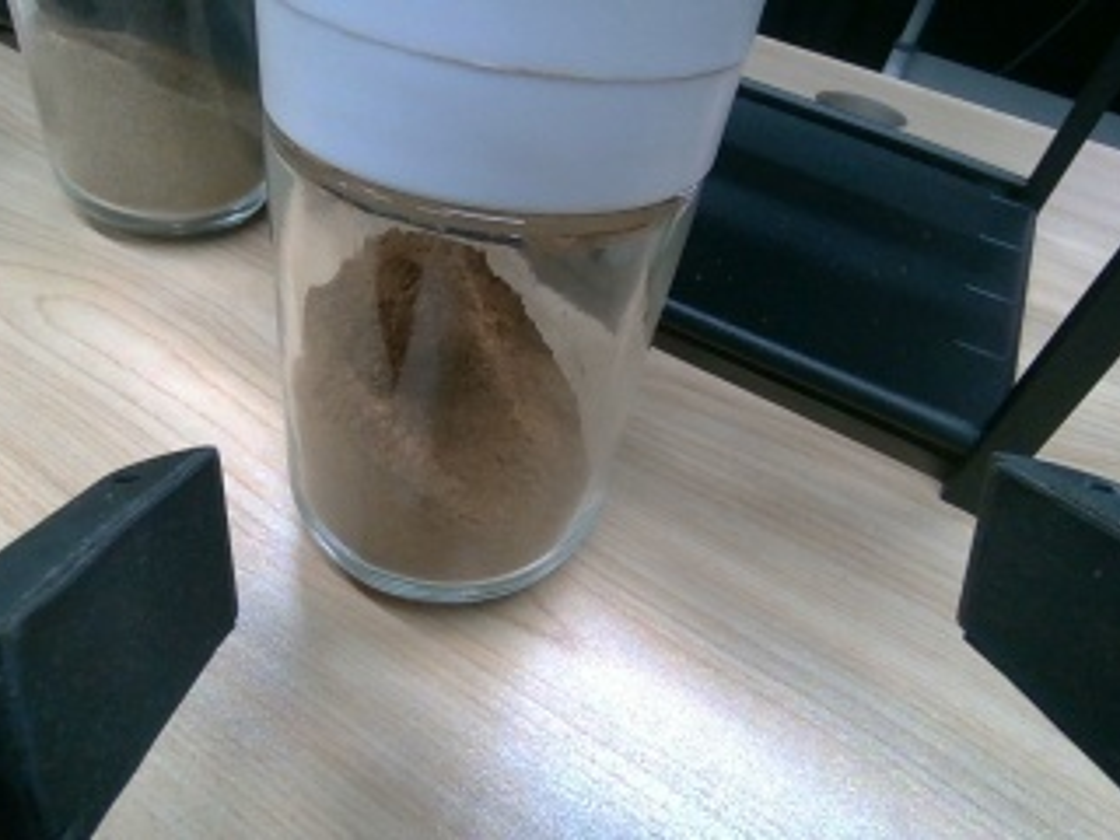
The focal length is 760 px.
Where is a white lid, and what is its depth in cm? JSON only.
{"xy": [530, 106], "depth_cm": 7.4}
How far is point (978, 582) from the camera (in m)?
0.088
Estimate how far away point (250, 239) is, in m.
0.220
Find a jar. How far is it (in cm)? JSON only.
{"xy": [138, 61], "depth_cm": 17.7}
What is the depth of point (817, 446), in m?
0.191
